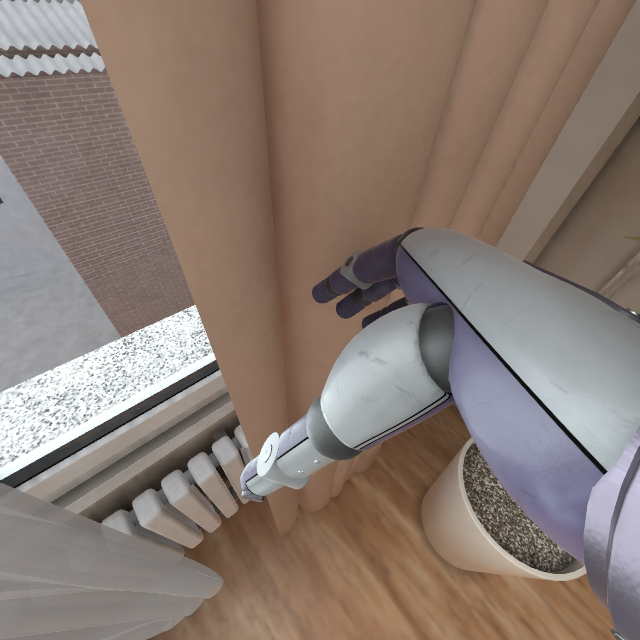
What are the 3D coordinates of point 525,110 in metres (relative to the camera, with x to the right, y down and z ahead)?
(0.194, -0.198, 0.286)

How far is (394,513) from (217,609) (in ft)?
2.235

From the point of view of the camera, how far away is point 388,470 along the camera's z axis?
1298 millimetres

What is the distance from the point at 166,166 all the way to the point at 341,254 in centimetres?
16.6

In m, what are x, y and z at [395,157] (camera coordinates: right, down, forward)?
(0.056, -0.120, 0.225)

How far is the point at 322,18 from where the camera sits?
15.7cm

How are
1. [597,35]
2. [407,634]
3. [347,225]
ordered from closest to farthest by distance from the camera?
1. [347,225]
2. [597,35]
3. [407,634]

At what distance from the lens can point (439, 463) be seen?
4.370 ft

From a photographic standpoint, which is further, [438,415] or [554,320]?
[438,415]

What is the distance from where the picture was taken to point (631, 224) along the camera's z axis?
75.7 centimetres

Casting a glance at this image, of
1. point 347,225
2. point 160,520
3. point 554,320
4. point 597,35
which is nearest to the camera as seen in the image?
point 554,320

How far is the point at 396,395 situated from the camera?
0.083 metres

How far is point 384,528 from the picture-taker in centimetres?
115.7

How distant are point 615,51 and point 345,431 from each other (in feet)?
2.747

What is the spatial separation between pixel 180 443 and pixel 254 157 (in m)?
0.691

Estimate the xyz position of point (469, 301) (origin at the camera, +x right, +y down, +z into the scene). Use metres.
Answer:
(0.036, -0.005, 0.074)

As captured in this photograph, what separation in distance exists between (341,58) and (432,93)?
77 millimetres

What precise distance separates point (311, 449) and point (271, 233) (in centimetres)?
15.3

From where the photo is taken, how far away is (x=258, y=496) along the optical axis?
0.140 m

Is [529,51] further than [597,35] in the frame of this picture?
No

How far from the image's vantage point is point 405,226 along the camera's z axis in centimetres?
29.5

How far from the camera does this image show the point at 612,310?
0.061 metres

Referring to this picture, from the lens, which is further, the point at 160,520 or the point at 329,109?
the point at 160,520
